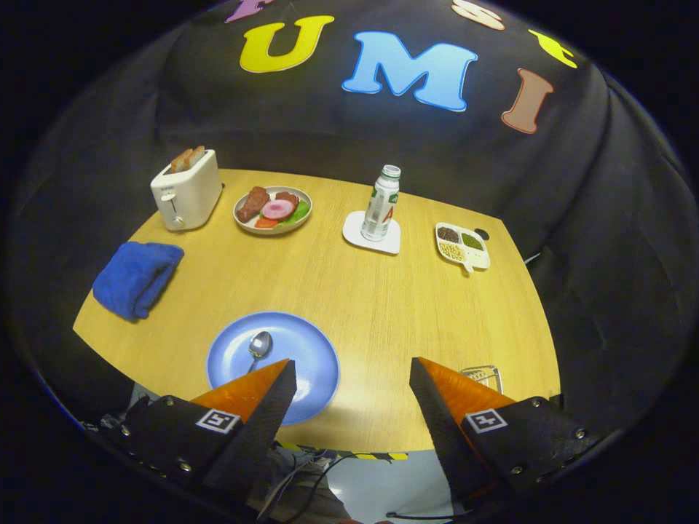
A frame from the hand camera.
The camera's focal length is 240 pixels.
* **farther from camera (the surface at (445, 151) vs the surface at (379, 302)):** the surface at (445, 151)
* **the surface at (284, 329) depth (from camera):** 36.0 cm
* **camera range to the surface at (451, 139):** 53.4 cm
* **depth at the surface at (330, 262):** 49.2 cm
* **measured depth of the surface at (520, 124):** 42.5 cm
